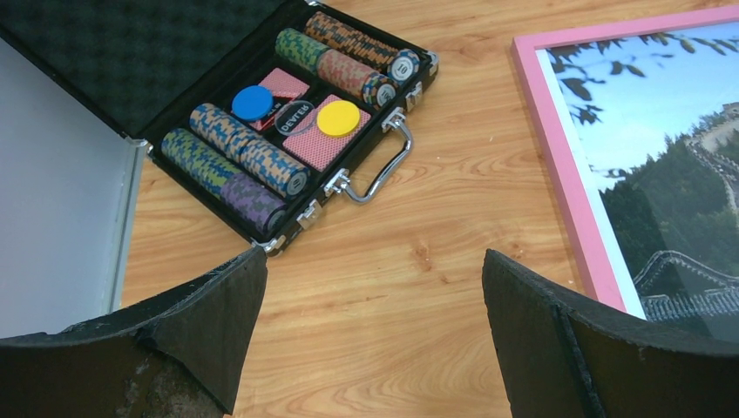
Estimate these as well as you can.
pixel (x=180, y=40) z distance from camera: 0.419 meters
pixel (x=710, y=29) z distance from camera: 0.441 meters
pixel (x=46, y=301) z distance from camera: 0.374 meters
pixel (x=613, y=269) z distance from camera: 0.337 meters
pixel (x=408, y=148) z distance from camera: 0.421 meters
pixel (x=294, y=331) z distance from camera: 0.361 meters
